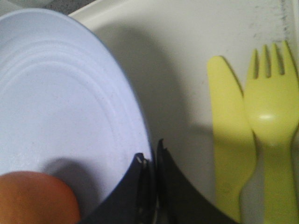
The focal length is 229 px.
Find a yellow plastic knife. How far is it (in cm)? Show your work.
Location: (231, 140)
Opposite edges: (213, 140), (254, 137)
Apparent span = sqrt((254 - 213)^2 + (140 - 137)^2) = 41 px
Physical span: about 2.1 cm
Distance from the camera = focal length * physical span / apparent span = 229 * 2.1 / 41 = 11.7 cm
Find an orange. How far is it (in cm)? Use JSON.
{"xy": [32, 198], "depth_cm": 13.4}
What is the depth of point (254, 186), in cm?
11.4
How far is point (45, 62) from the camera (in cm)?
18.1
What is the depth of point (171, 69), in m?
0.166
